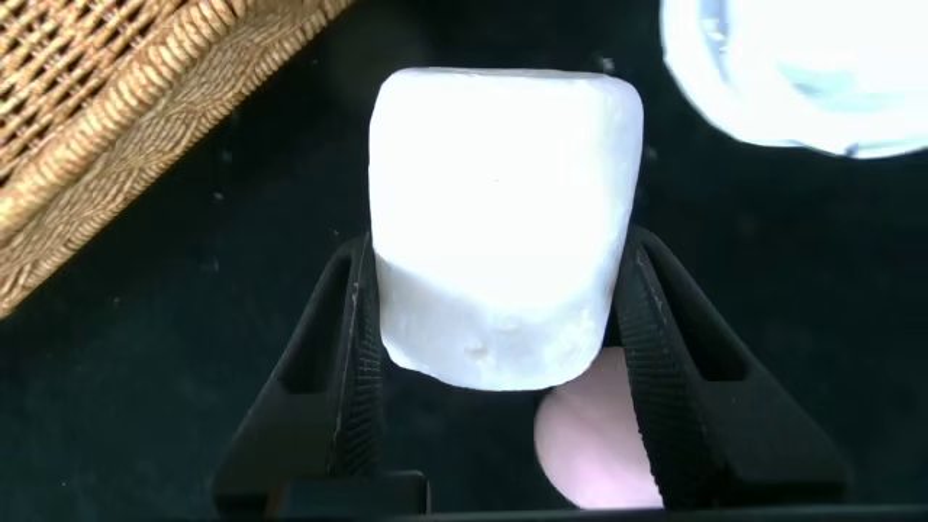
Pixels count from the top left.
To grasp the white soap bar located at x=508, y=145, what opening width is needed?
I'd estimate 6.1 cm.
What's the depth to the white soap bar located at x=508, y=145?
10.2 cm from the camera.
